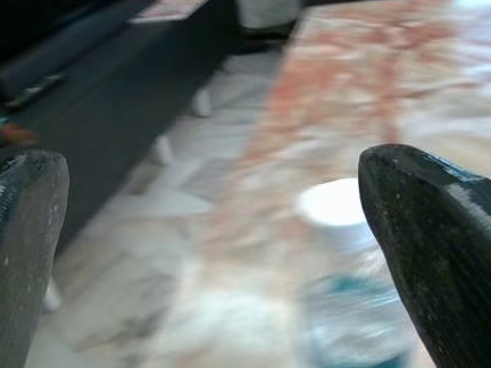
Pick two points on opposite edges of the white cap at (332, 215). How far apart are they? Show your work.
Physical span ≈ 3.0 cm
Endpoints: (323, 184), (344, 252)
Span in the image = sqrt((344 - 323)^2 + (252 - 184)^2) = 71 px
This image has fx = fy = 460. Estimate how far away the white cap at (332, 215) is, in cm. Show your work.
Distance = focal length * physical span / span in the image = 460 * 3.0 / 71 = 19.4 cm
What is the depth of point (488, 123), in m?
0.441
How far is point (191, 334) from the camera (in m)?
0.313
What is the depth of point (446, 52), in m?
0.588
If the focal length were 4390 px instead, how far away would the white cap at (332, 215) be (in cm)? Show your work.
Distance = focal length * physical span / span in the image = 4390 * 3.0 / 71 = 185.5 cm
